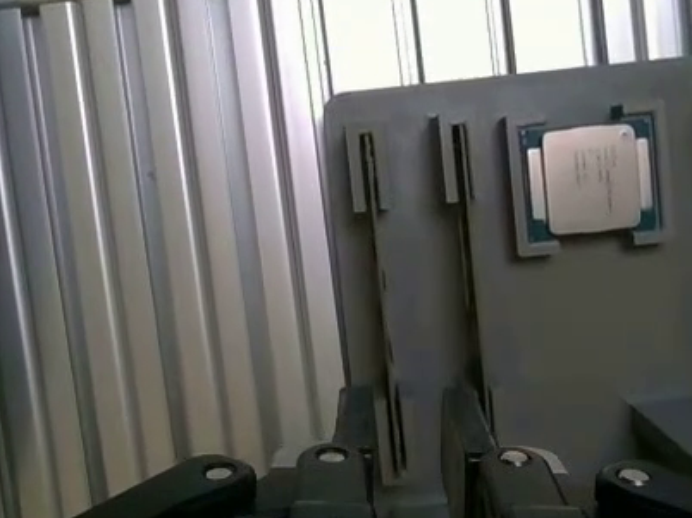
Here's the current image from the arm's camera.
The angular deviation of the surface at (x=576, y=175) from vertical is 87°.
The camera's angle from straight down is 5°.
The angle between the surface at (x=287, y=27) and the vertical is 90°.
